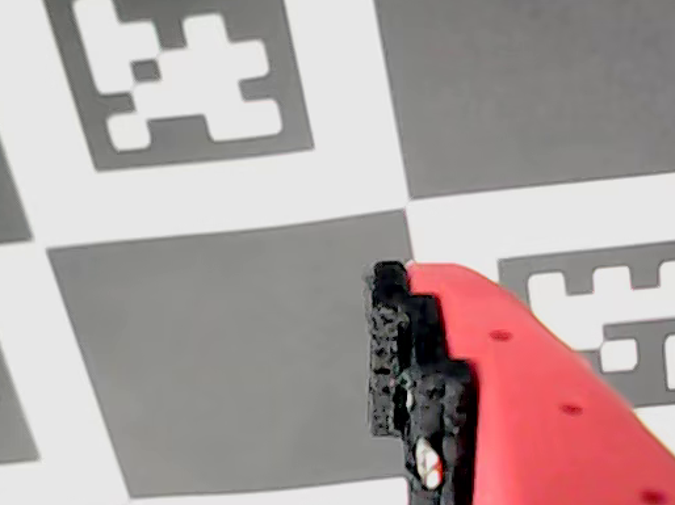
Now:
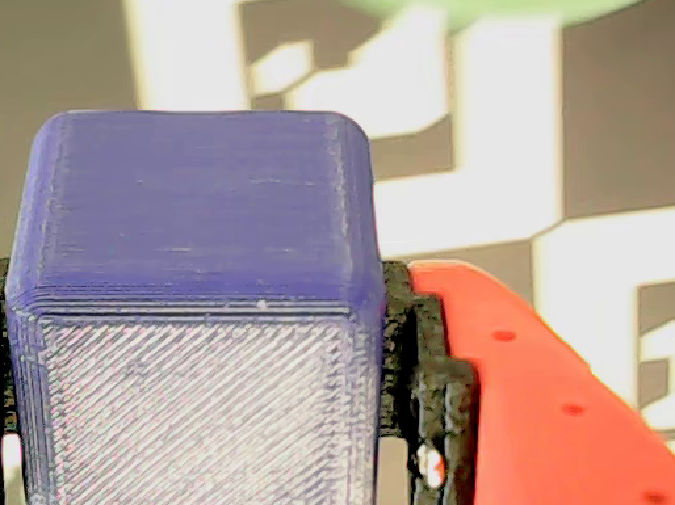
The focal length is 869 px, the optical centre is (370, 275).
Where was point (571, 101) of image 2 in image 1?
out of view
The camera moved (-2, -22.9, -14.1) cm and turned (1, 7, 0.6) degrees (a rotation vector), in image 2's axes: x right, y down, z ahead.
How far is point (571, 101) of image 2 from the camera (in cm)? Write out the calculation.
Match in image 1: out of view, so can't triangulate
Depth ~ 14.4 cm
